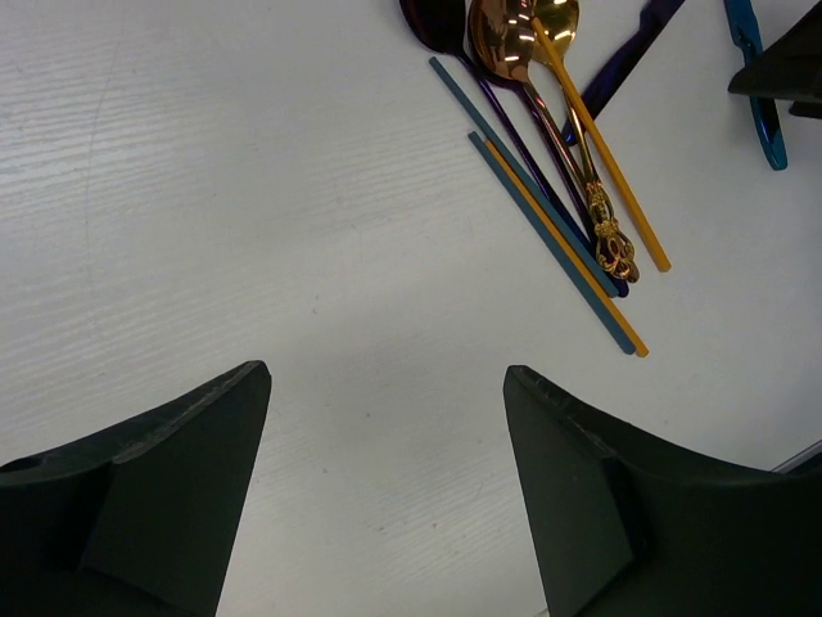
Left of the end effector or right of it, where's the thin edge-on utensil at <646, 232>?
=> right
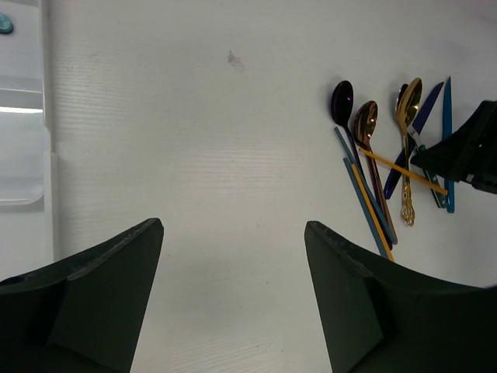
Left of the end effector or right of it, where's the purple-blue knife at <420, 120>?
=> right
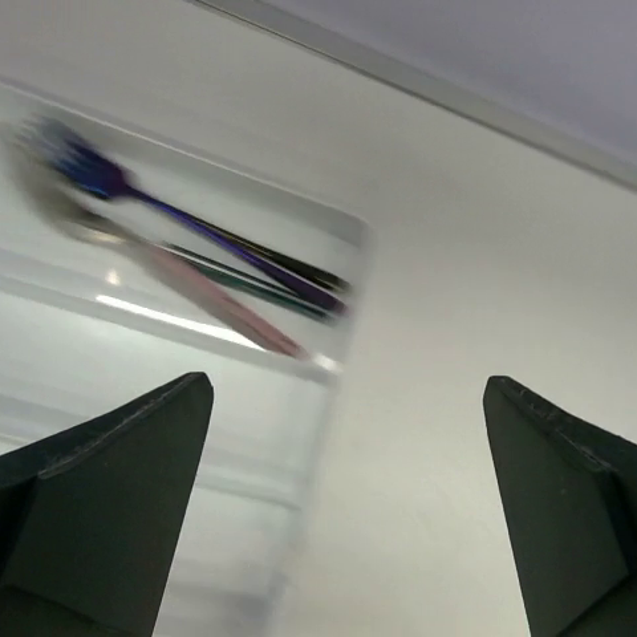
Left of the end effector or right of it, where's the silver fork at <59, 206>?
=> left
